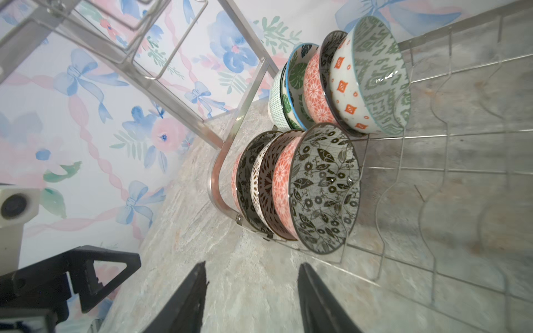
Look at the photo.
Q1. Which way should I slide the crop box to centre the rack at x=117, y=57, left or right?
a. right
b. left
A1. b.

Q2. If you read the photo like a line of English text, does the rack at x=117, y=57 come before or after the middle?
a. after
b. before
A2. b.

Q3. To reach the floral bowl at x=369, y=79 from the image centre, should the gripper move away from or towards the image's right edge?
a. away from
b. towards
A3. b.

